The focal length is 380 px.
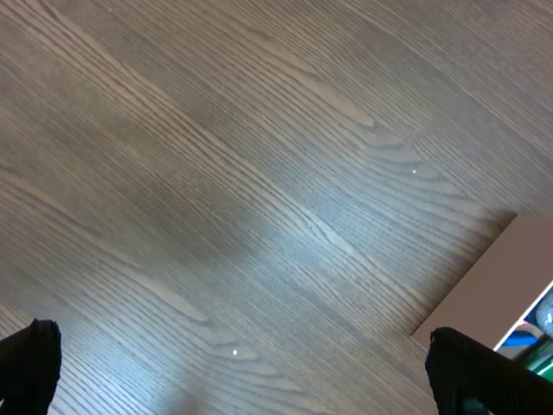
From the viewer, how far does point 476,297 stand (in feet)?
1.28

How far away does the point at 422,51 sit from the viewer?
1.399 ft

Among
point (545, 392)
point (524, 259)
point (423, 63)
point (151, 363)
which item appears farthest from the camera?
point (423, 63)

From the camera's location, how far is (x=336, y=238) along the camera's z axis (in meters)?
0.42

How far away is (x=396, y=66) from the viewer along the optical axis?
1.390 feet

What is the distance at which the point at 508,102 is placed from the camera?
437mm

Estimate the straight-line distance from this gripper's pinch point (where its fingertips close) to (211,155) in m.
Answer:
0.33

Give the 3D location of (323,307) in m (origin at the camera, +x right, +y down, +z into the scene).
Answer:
(0.051, 0.111, 0.419)

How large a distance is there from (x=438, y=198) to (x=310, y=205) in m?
0.14

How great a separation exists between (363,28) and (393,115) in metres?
0.10

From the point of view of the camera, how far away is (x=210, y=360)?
1.337 feet

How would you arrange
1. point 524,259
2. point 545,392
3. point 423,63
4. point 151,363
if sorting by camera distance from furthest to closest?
1. point 423,63
2. point 151,363
3. point 524,259
4. point 545,392

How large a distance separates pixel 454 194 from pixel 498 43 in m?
0.18

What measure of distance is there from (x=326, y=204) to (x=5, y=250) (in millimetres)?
355

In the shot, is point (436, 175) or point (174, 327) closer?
point (174, 327)

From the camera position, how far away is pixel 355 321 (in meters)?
0.42

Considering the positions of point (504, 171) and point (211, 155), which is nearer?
point (211, 155)

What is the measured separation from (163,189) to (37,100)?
167 millimetres

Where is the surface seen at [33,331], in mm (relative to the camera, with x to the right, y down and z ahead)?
(-55, 28, 81)

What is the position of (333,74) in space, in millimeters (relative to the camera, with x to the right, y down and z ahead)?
(62, -146, 417)

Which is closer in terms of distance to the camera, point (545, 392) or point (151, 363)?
point (545, 392)

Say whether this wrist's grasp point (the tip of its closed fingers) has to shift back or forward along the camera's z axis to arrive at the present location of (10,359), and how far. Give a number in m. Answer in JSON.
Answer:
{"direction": "back", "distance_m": 0.024}

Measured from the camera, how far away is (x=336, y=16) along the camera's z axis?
1.366ft

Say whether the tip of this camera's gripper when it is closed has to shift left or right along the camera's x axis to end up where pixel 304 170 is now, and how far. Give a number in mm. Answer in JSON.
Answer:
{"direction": "right", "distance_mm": 38}

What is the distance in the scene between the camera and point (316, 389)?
0.42 metres

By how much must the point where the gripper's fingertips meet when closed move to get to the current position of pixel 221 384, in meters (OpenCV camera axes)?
(-0.053, 0.162, 0.314)

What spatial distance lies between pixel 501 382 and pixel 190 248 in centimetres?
35.9
